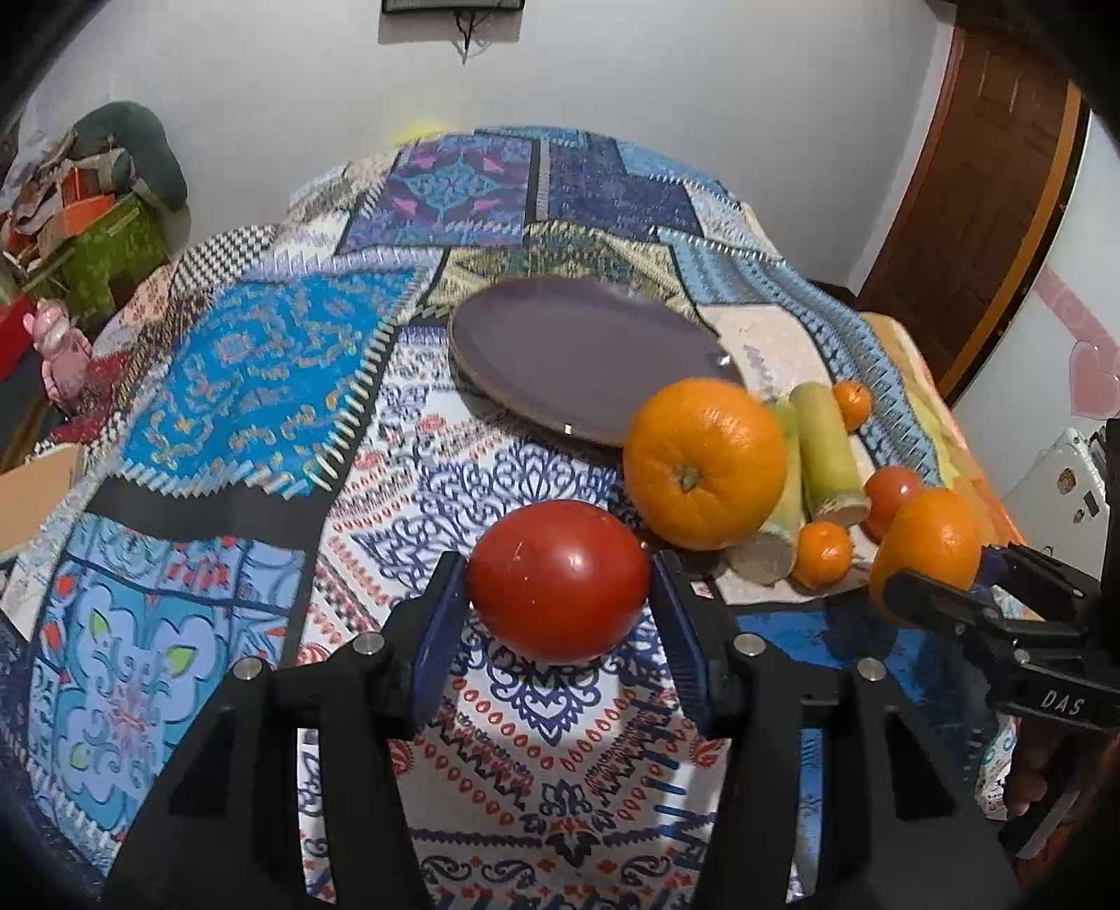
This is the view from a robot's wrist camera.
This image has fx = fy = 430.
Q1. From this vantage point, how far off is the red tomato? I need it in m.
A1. approximately 0.098 metres

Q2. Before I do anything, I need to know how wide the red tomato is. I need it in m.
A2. approximately 0.046 metres

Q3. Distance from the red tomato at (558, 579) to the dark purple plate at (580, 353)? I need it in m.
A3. approximately 0.205 metres

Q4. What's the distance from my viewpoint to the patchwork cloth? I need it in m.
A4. approximately 0.216 metres

